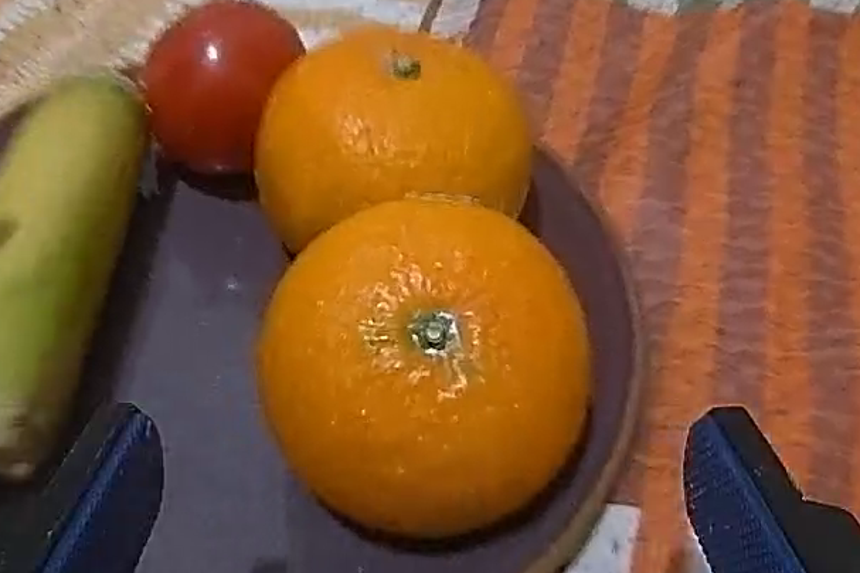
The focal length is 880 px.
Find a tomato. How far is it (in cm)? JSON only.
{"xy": [218, 84], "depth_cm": 22.1}
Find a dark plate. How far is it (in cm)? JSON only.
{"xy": [233, 549], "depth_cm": 16.6}
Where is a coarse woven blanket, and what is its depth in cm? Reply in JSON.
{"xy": [842, 173], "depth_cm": 23.3}
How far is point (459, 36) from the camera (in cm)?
29.0
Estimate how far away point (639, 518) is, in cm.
16.8
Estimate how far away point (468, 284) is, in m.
0.15
